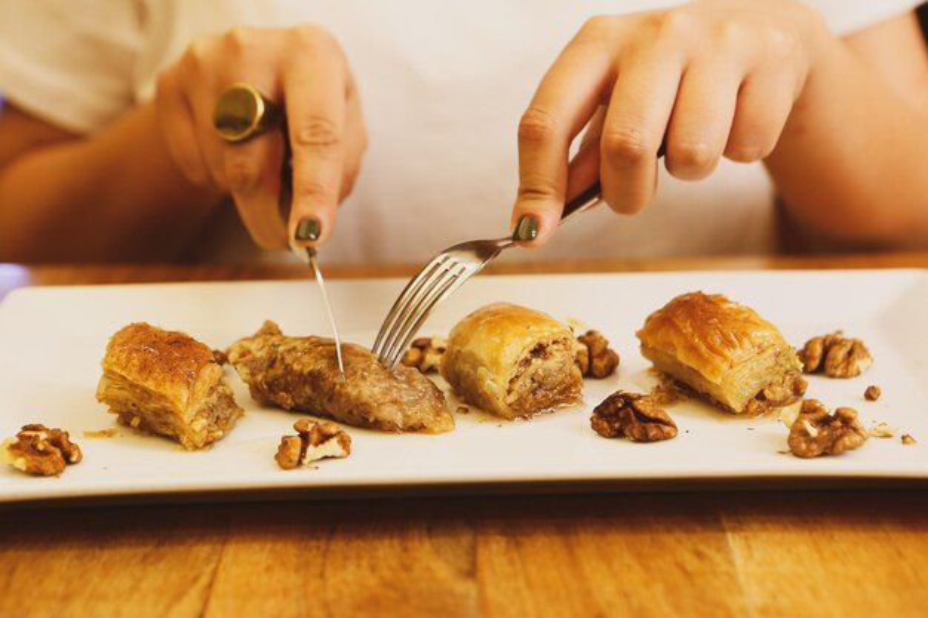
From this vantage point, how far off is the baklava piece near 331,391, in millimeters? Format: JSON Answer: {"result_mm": 546}
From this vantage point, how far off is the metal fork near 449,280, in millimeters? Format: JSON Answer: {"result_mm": 579}
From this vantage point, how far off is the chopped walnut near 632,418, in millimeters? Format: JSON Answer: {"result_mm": 527}
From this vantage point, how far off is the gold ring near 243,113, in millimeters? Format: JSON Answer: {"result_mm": 633}
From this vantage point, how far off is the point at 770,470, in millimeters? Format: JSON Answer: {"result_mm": 488}
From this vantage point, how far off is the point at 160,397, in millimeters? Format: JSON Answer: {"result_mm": 530}
